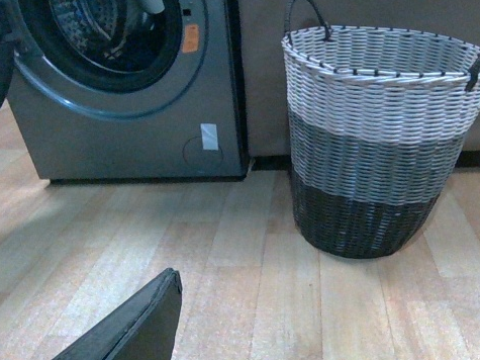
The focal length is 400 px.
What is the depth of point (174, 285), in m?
0.098
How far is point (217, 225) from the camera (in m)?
0.977
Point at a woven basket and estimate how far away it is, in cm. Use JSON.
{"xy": [385, 101], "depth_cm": 68.2}
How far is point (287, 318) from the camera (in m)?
0.744
